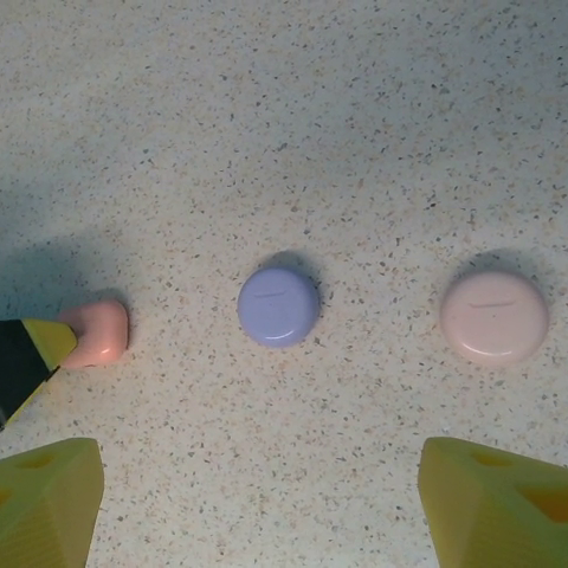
Quick check: fingertips to the purple case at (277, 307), along the approach axis, how far?
a) 12 in b) 4 in c) 7 in
c
Is the closest approach of the TCP's axis to the purple case within 1.2 in?
a) Yes b) No
b
